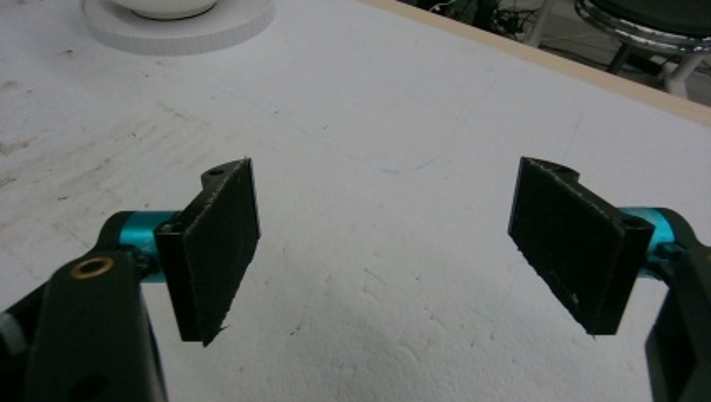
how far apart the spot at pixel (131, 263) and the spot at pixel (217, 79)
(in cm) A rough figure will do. The segment joining the spot at pixel (131, 263) and the spot at pixel (217, 79) has a length of 24 cm.
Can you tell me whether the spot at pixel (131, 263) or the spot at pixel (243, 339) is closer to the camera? For the spot at pixel (131, 263) versus the spot at pixel (243, 339), closer to the camera is the spot at pixel (131, 263).
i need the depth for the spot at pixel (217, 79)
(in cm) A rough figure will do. The spot at pixel (217, 79) is at a depth of 28 cm.
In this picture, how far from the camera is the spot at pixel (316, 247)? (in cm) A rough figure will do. The spot at pixel (316, 247) appears at a camera distance of 19 cm.
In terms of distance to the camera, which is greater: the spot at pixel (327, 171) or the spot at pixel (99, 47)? Between the spot at pixel (99, 47) and the spot at pixel (327, 171), the one that lies farther from the camera is the spot at pixel (99, 47).
